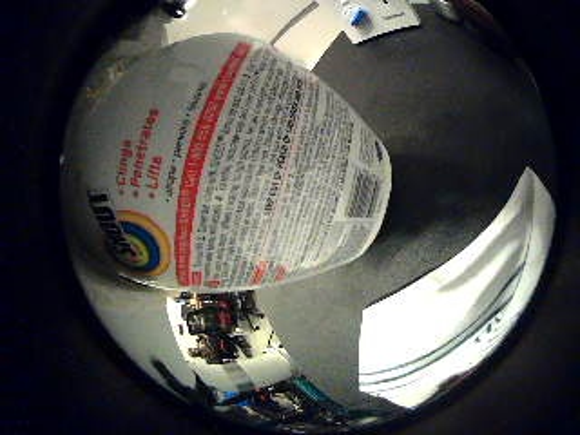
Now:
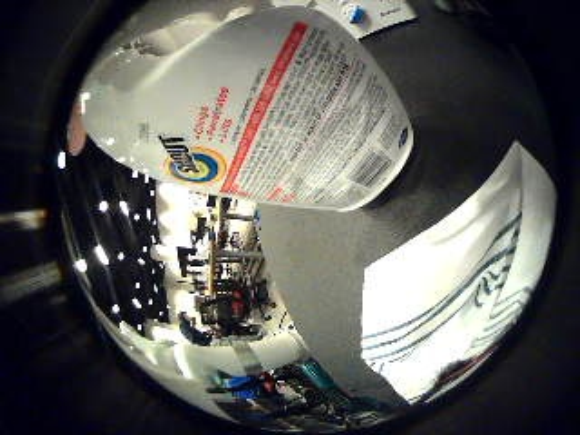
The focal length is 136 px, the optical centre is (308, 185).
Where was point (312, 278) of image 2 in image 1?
[299, 311]
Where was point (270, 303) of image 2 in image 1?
[258, 314]
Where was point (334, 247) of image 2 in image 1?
[322, 283]
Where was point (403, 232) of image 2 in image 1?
[402, 275]
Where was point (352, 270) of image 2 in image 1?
[343, 310]
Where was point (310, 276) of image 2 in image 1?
[297, 309]
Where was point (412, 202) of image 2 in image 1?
[414, 242]
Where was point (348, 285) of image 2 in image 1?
[339, 323]
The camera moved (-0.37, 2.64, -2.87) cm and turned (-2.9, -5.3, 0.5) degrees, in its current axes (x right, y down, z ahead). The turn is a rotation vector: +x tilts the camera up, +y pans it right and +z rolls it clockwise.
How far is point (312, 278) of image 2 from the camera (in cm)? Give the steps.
In image 1: (299, 311)
Lens distortion: too large to triangulate
Depth by eye ≈ 18.5 cm
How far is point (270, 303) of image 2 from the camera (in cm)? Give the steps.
In image 1: (258, 314)
Lens distortion: too large to triangulate
Depth by eye ≈ 149.1 cm
